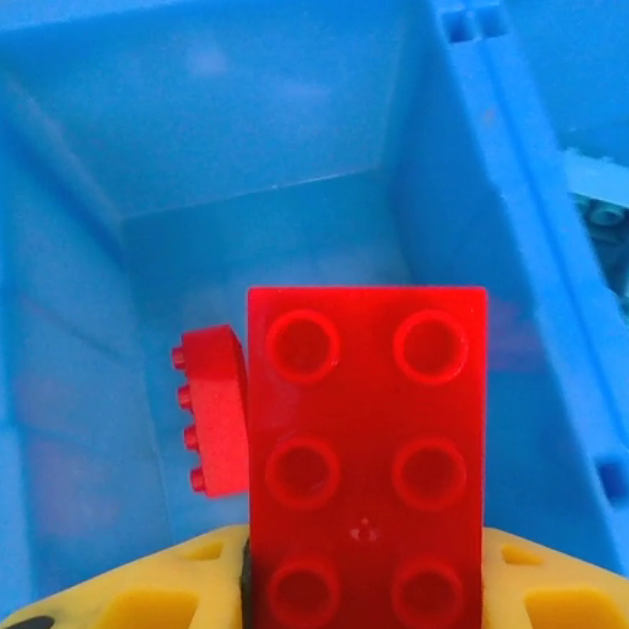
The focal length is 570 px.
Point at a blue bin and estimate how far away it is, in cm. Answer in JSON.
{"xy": [161, 158], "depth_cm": 22.8}
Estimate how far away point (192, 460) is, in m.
0.238
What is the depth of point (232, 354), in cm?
21.8
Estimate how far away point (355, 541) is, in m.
0.072
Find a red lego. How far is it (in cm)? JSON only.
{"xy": [367, 419], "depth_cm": 7.1}
